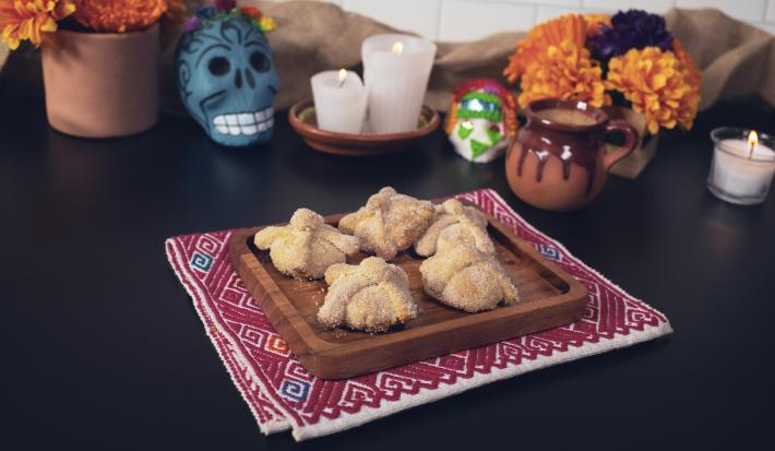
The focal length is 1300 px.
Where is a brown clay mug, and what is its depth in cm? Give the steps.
Location: (563, 154)
Opposite edges: (511, 189), (618, 120)
Apparent size = √((618 - 511)² + (189 - 120)²) = 127 px
Actual size ≈ 11.4 cm
Distance = focal length · actual size / apparent size = 1300 · 11.4 / 127 = 116.7 cm
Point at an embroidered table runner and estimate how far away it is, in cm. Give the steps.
Location: (405, 382)
Opposite edges: (213, 343), (671, 330)
Apparent size = √((671 - 213)² + (343 - 330)²) = 458 px
Actual size ≈ 33.4 cm
Distance = focal length · actual size / apparent size = 1300 · 33.4 / 458 = 94.8 cm
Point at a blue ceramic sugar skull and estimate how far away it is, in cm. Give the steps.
Location: (228, 74)
Opposite edges: (216, 3), (241, 145)
Apparent size = √((241 - 216)² + (145 - 3)²) = 144 px
Actual size ≈ 13.8 cm
Distance = focal length · actual size / apparent size = 1300 · 13.8 / 144 = 124.6 cm
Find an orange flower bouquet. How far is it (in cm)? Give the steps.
Location: (610, 67)
Opposite edges: (516, 49), (700, 82)
Apparent size = √((700 - 516)² + (82 - 49)²) = 187 px
Actual size ≈ 18.0 cm
Distance = focal length · actual size / apparent size = 1300 · 18.0 / 187 = 125.1 cm
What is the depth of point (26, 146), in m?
1.24
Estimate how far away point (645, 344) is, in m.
0.99
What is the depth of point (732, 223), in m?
1.20
